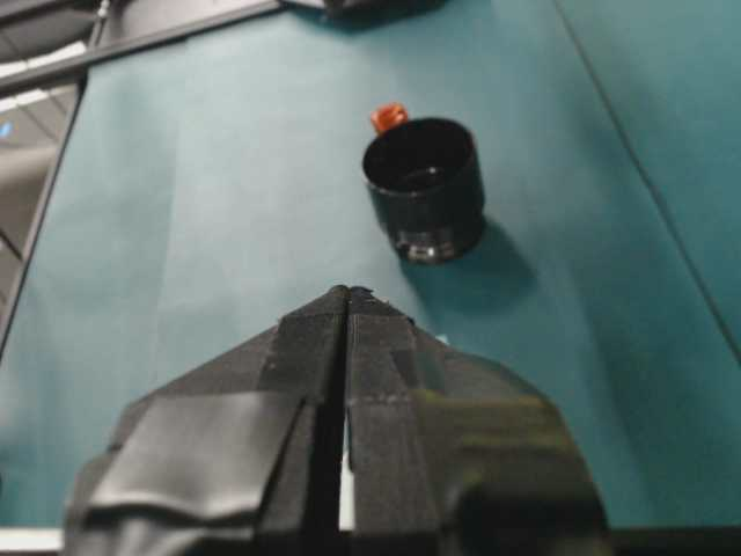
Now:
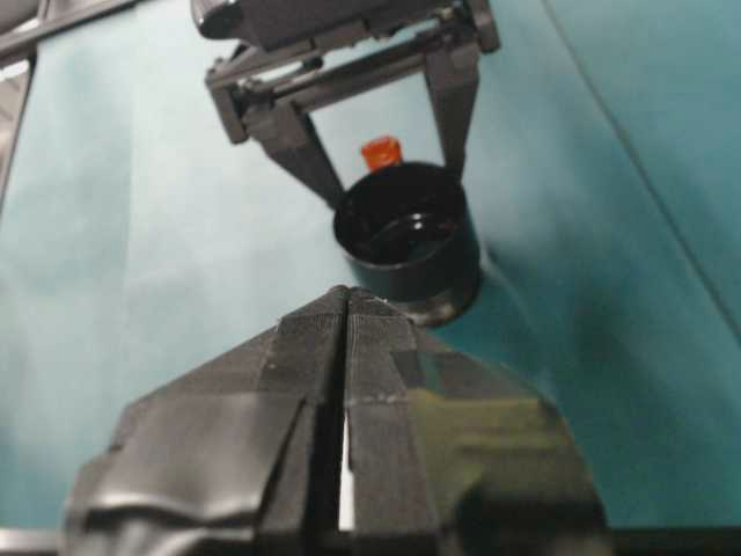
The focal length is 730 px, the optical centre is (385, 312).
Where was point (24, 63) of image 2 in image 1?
[73, 86]
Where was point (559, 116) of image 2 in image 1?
[602, 174]
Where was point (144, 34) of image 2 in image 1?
[194, 65]
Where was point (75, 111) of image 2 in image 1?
[122, 136]
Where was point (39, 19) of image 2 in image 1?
[92, 44]
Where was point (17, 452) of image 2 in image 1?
[41, 468]
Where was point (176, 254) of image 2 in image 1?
[213, 282]
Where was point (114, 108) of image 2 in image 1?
[160, 135]
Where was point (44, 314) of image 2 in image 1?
[78, 332]
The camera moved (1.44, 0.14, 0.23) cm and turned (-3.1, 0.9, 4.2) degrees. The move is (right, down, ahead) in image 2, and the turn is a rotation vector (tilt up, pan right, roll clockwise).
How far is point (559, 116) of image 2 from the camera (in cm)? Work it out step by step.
In image 1: (602, 174)
Lens distortion: small
Without the rotation = (602, 174) rotated by (3.1, -0.9, -4.2) degrees = (580, 118)
Parallax in x = 580 − 559 = 21 px
Pixels from centre = 580 − 385 = 195 px
Depth = (focal length × move right − pixels from centre × move ahead) ÷ parallax = (730 × 1.44 − 195 × 0.23) ÷ 21 = (1051.2 − 44.85) ÷ 21 = 1006.35 ÷ 21 = 47.9 cm
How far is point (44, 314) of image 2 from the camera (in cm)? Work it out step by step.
In image 1: (78, 332)
Lens distortion: small
Without the rotation = (78, 332) rotated by (3.1, -0.9, -4.2) degrees = (66, 316)
Parallax in x = 66 − 44 = 22 px
Pixels from centre = 66 − 385 = -319 px
Depth = (focal length × move right − pixels from centre × move ahead) ÷ parallax = (730 × 1.44 − (-319) × 0.23) ÷ 22 = (1051.2 − (-73.37)) ÷ 22 = 1124.57 ÷ 22 = 51.1 cm
